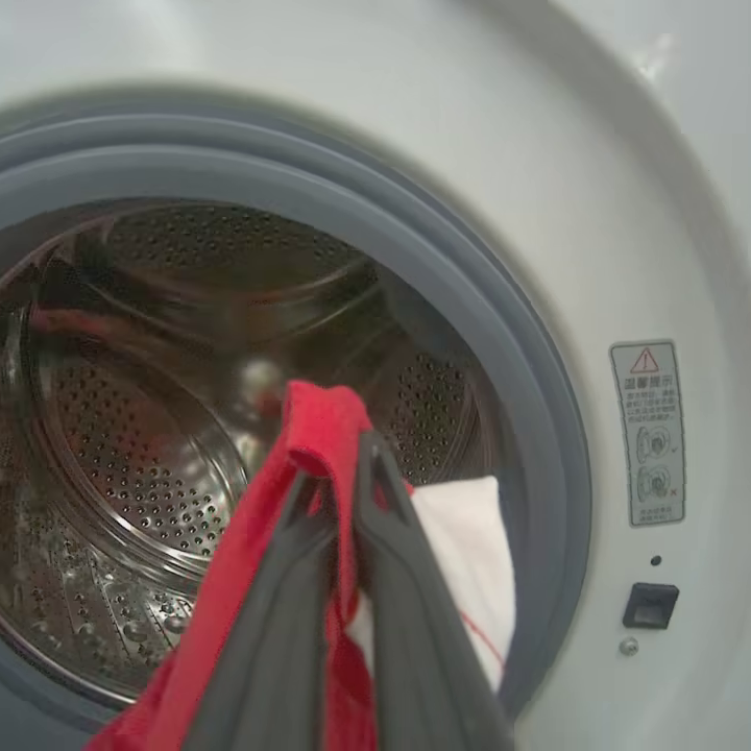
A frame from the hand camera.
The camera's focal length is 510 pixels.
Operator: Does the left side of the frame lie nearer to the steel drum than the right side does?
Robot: Yes.
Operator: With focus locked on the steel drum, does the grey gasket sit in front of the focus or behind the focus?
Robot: In front of the focus.
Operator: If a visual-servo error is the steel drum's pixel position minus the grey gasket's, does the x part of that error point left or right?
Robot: Left.
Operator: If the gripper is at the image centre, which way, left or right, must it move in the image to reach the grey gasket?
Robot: Right.
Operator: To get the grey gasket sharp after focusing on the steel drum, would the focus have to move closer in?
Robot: Yes.
